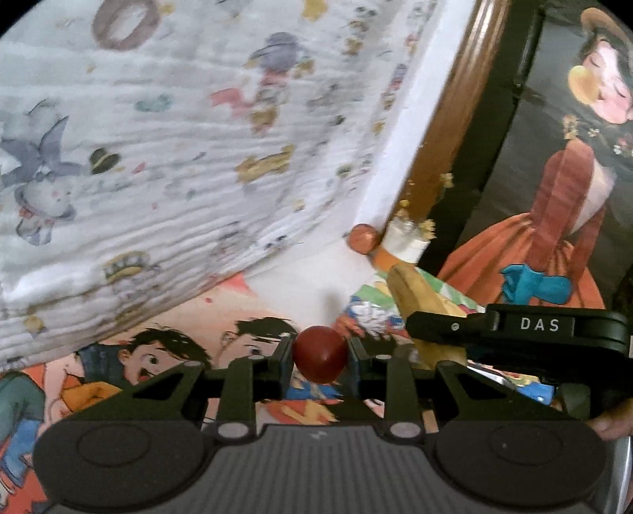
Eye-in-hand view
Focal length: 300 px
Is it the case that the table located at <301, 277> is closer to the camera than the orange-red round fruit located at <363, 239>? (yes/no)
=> Yes
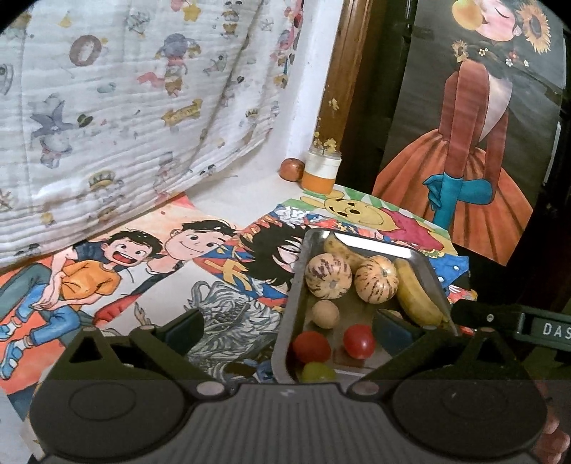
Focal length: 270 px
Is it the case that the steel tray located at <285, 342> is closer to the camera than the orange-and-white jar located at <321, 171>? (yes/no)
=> Yes
